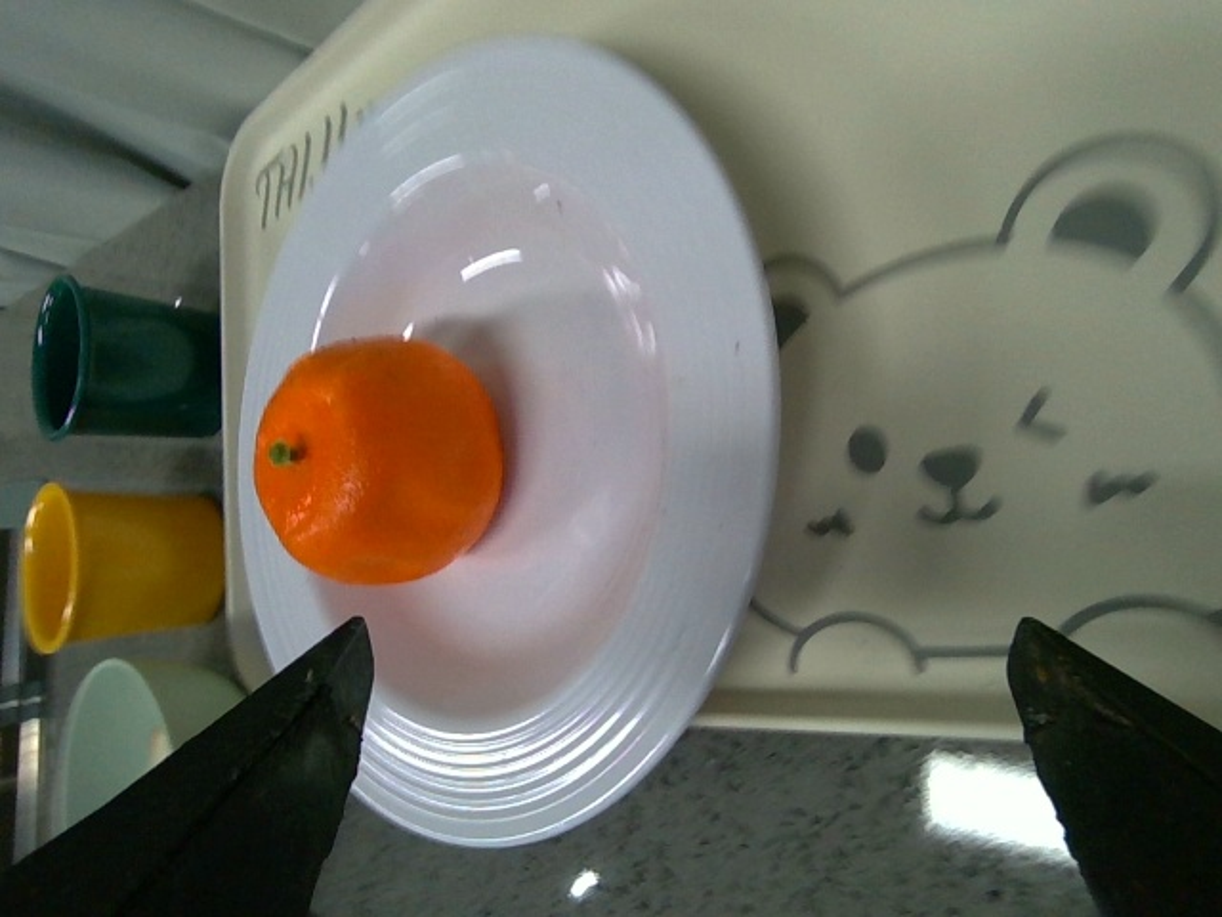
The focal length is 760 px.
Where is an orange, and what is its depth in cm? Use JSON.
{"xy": [379, 459], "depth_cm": 19.8}
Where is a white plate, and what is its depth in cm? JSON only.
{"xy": [527, 214], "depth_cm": 23.0}
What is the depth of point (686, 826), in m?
0.203
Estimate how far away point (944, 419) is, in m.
0.160
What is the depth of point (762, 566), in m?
0.186
